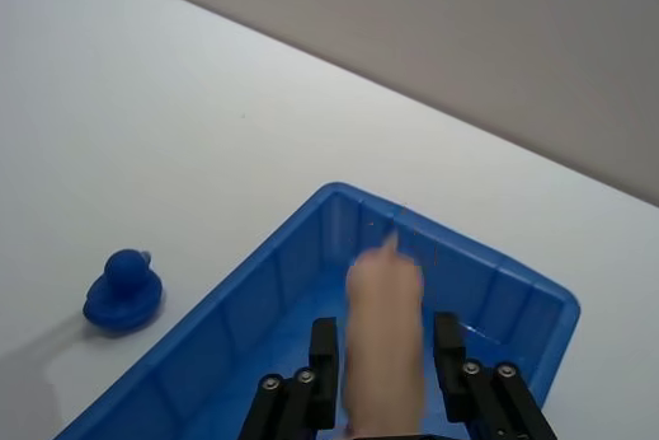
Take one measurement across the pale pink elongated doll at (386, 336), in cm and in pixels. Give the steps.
True size ≈ 2.6 cm
Endpoints: (346, 336), (422, 336)
Size in pixels = 422 − 346 = 76 px
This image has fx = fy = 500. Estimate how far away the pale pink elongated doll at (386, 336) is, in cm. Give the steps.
Distance = focal length × true size / size in pixels = 500 × 2.6 / 76 = 17.1 cm
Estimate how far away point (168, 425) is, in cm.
27.2
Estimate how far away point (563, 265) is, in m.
0.396
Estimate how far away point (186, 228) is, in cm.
40.5
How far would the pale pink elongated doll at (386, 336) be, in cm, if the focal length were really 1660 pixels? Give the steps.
Distance = focal length × true size / size in pixels = 1660 × 2.6 / 76 = 56.8 cm
